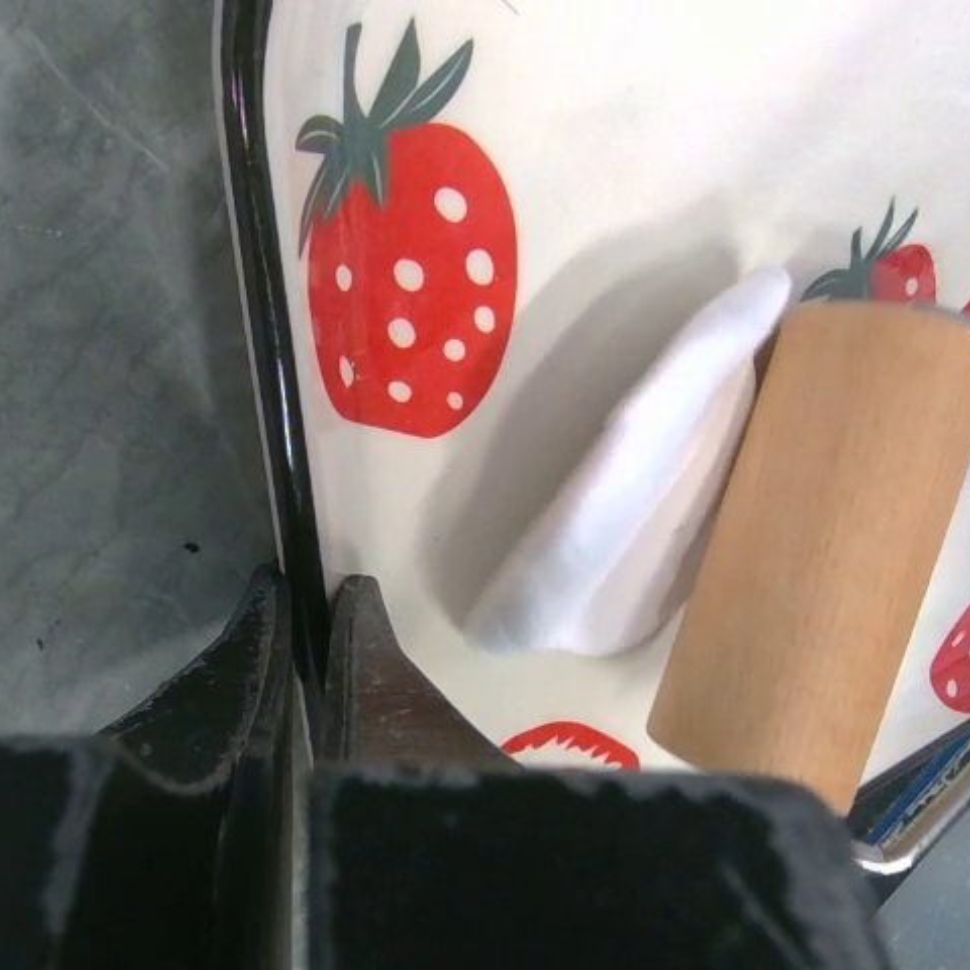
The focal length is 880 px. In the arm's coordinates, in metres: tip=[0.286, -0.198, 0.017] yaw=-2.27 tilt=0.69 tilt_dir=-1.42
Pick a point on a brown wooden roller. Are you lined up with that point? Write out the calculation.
Brown wooden roller: pixel (880, 374)
Spot straight below the gripper: (313, 578)
Error right in the image ≈ 0.094 m
Error up in the image ≈ 0.034 m
Image right, in the arm's axes = (cos(yaw), sin(yaw)) = (cos(-2.27), sin(-2.27)) = (-0.644, -0.765)
Image up, in the arm's axes = (-sin(yaw), cos(yaw)) = (0.765, -0.644)
Move = error right * image right + error up * image up = 0.094 * (-0.644, -0.765) + 0.034 * (0.765, -0.644) = (-0.035, -0.094) m
Target = tip + move = (0.286, -0.198) + (-0.035, -0.094) = (0.251, -0.292) m
Distance to move = sqrt((-0.035)^2 + (-0.094)^2) = 0.100 m
Lined up (within 0.02 m)? 0.100 >= 0.02, so no
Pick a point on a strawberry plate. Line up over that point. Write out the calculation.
Strawberry plate: pixel (524, 170)
Spot straight below the gripper: (313, 578)
Error right in the image ≈ 0.036 m
Error up in the image ≈ 0.067 m
Image right, in the arm's axes = (cos(yaw), sin(yaw)) = (cos(-2.27), sin(-2.27)) = (-0.644, -0.765)
Image up, in the arm's axes = (-sin(yaw), cos(yaw)) = (0.765, -0.644)
Move = error right * image right + error up * image up = 0.036 * (-0.644, -0.765) + 0.067 * (0.765, -0.644) = (0.028, -0.071) m
Target = tip + move = (0.286, -0.198) + (0.028, -0.071) = (0.314, -0.269) m
Distance to move = sqrt(0.028^2 + (-0.071)^2) = 0.076 m
Lined up before moving (within 0.02 m)? 0.076 >= 0.02, so no
